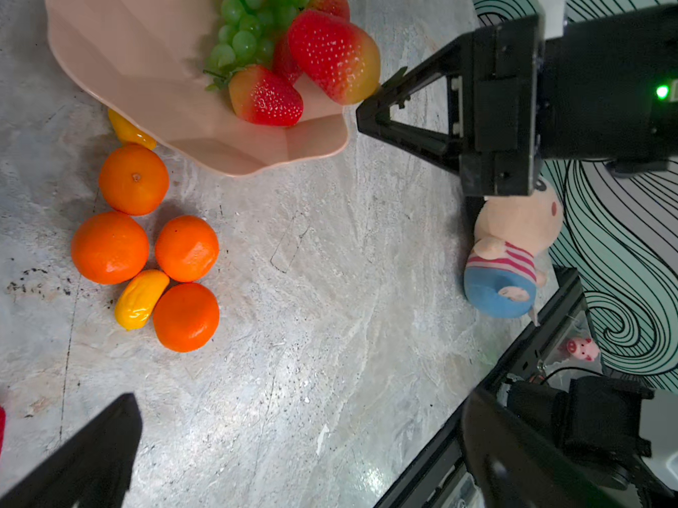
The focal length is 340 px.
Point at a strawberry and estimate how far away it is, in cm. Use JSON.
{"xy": [333, 49], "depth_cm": 19.5}
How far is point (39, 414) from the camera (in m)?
0.202
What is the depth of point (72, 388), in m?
0.211
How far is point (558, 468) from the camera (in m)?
0.065
